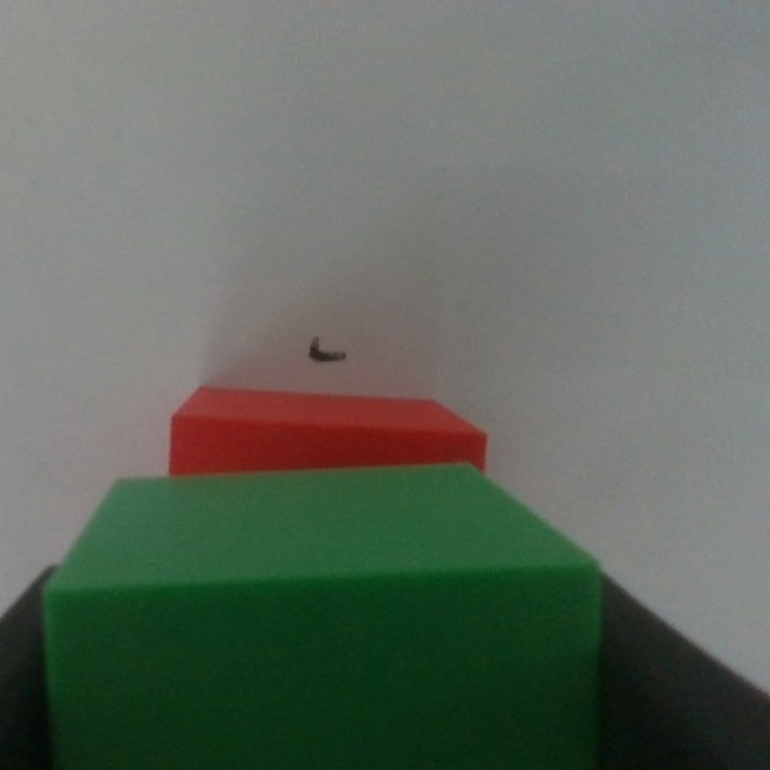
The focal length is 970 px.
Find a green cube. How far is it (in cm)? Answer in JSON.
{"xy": [313, 619], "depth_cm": 8.6}
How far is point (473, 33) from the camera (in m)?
0.189
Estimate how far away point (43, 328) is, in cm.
19.2
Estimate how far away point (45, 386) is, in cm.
19.3
